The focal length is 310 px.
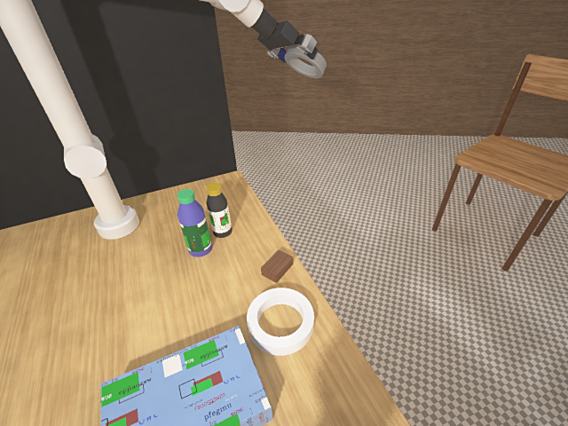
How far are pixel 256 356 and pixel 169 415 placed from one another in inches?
5.65

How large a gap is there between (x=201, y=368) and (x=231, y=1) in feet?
2.031

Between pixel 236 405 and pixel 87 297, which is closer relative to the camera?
pixel 236 405

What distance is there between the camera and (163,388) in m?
0.405

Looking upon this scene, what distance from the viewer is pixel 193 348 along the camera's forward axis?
1.465ft

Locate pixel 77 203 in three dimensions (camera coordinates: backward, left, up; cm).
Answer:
(-85.2, 56.4, 2.5)

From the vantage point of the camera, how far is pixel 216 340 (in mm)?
455

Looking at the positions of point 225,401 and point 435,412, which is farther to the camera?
point 435,412

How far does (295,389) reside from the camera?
0.443 meters

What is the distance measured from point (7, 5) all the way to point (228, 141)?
54.9 cm

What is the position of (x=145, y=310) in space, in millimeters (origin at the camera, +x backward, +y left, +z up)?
(-552, 244, -172)

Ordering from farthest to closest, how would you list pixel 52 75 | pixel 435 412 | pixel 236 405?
1. pixel 435 412
2. pixel 52 75
3. pixel 236 405

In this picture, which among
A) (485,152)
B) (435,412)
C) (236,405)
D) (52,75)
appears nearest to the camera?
(236,405)

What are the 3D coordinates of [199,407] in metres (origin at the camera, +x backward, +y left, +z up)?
(-0.386, 0.105, -0.242)

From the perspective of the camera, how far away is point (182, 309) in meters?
0.551

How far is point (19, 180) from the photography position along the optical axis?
0.761m

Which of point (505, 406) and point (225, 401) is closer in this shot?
point (225, 401)

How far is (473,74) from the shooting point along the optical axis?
2.378 m

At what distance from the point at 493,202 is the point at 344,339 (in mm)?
1915

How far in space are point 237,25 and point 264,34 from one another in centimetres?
202.0

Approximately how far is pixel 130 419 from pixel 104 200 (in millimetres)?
432

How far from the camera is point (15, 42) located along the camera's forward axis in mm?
464

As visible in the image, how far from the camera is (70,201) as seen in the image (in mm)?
841
